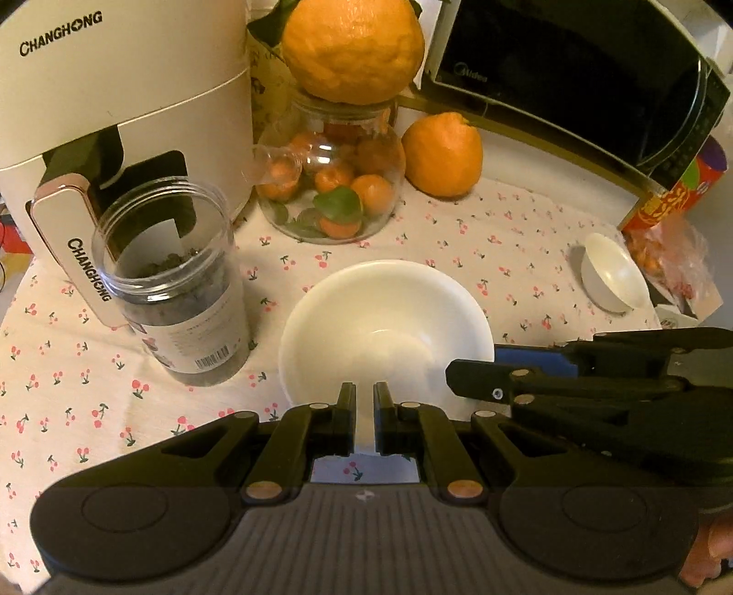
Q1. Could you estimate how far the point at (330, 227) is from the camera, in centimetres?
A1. 27.8 cm

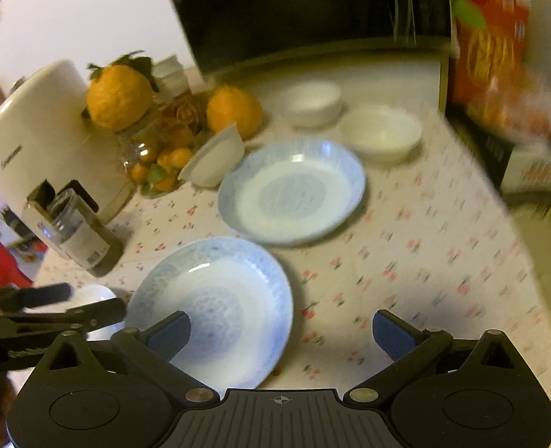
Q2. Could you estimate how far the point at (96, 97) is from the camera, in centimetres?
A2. 29.0 cm

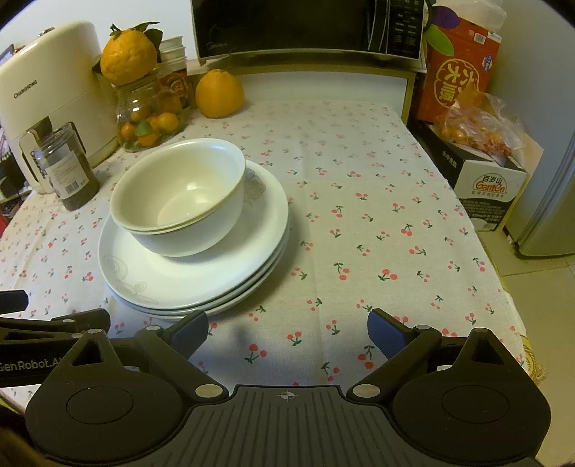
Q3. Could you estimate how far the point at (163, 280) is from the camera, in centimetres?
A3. 20.0 cm

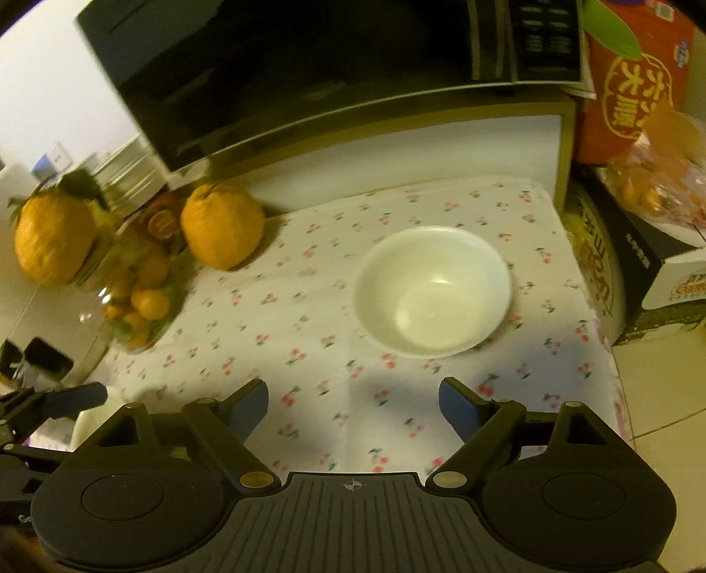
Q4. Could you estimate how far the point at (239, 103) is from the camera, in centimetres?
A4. 25.2 cm

